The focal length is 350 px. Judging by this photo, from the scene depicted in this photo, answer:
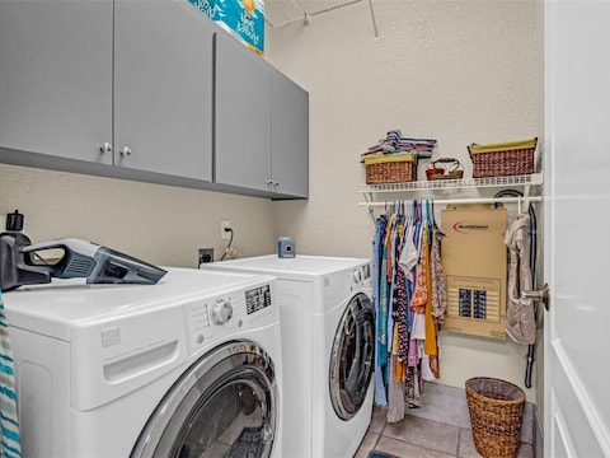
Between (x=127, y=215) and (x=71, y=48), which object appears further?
(x=127, y=215)

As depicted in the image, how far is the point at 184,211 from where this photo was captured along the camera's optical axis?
2.02m

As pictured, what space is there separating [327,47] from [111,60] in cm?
167

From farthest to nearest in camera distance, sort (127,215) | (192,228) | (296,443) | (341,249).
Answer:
(341,249), (192,228), (127,215), (296,443)

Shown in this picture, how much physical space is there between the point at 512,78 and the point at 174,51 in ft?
5.91

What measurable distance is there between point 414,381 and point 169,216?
1.62m

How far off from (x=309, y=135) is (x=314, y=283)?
1.43 m

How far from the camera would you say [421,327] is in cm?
186

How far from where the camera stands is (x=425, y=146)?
7.04ft

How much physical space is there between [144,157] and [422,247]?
1.43m

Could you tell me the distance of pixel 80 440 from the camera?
2.37 ft

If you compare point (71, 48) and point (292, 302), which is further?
point (292, 302)

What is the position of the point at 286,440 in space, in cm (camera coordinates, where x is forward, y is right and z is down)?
(148, -7, 89)

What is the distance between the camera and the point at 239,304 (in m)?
1.12

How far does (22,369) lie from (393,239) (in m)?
1.67

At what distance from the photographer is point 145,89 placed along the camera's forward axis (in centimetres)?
140

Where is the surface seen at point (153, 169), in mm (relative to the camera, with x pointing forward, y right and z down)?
(1446, -603, -236)

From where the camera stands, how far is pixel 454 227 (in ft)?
6.64

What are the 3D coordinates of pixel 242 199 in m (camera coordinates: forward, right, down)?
(2.42, -0.42, -0.20)

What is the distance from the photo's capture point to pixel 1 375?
693 millimetres

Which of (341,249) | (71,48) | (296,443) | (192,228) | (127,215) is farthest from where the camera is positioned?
(341,249)

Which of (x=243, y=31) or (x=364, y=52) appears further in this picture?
(x=364, y=52)

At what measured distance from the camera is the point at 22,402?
80 cm
